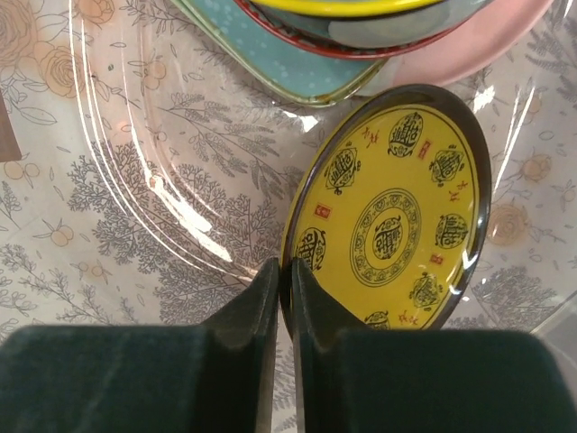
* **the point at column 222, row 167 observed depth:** 0.212 m
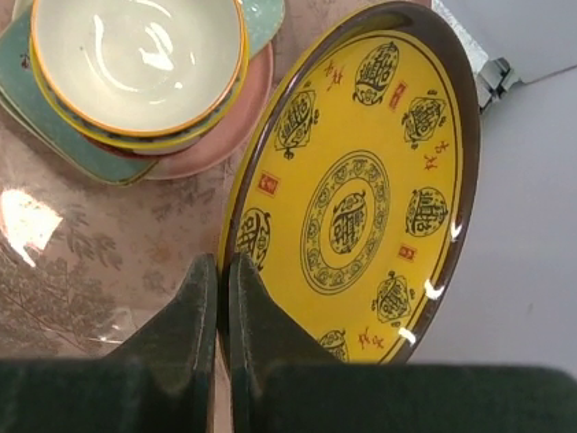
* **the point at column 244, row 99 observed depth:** 0.455 m
